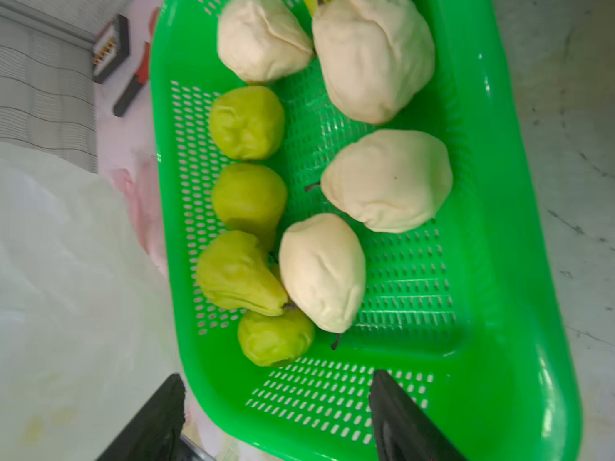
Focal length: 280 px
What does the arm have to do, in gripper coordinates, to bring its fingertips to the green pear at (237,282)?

Left by 31 millimetres, down by 47 millimetres, forward by 119 millimetres

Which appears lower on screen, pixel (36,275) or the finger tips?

The finger tips

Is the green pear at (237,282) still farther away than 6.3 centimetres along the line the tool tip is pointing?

Yes

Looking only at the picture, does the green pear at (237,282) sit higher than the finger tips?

Yes

